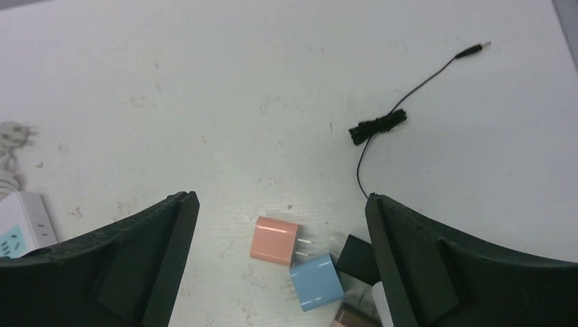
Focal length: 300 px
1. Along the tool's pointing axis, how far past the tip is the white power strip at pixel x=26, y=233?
74 mm
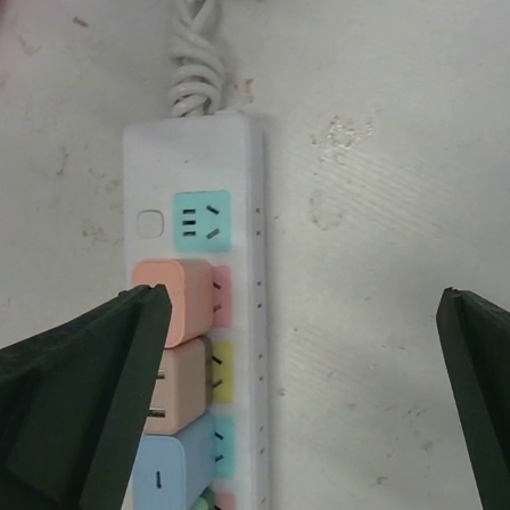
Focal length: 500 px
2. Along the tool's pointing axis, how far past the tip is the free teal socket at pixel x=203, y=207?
109 mm
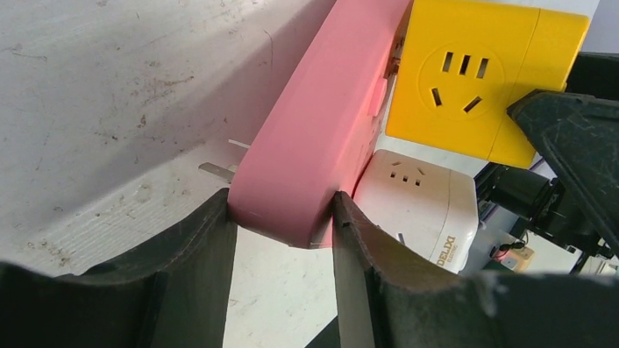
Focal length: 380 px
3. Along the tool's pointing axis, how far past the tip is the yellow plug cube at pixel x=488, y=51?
35 mm
